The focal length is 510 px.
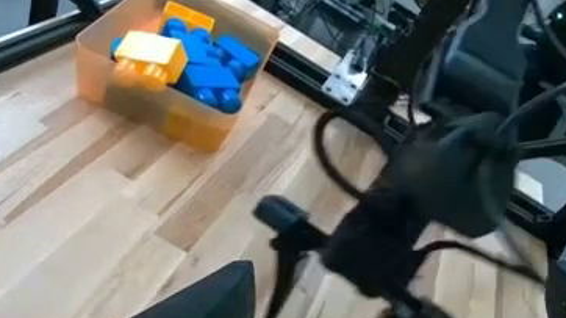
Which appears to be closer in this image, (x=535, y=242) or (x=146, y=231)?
(x=146, y=231)

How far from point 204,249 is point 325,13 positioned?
8.258ft

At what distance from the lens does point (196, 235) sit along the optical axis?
527 millimetres

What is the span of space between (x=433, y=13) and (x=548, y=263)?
0.421 m

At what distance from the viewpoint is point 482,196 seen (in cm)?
29.5

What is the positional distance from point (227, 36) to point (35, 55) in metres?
0.257

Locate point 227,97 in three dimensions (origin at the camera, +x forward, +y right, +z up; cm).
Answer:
(61.8, -6.2, 7.0)

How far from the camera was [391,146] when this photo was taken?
0.777 meters

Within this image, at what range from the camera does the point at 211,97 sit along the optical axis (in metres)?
0.608

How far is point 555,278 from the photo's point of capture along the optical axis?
0.095 m

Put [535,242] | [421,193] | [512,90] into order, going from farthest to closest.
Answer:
1. [535,242]
2. [512,90]
3. [421,193]

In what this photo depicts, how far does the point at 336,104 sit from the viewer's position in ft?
2.611

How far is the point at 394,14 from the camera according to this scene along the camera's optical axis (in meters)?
3.087

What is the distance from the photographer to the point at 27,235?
0.464 meters

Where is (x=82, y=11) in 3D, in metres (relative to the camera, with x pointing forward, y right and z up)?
(0.700, -0.249, 0.184)

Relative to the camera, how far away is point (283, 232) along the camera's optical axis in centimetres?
38.6

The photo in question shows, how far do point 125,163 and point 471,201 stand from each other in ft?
1.271

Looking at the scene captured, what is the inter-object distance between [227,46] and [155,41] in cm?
16.9

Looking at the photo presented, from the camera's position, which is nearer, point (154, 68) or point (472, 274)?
point (154, 68)

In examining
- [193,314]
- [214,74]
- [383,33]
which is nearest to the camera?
[193,314]

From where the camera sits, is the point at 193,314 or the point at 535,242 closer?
the point at 193,314

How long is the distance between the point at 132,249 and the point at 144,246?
0.012 meters

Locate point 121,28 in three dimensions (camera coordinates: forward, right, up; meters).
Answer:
(0.663, -0.192, 0.156)
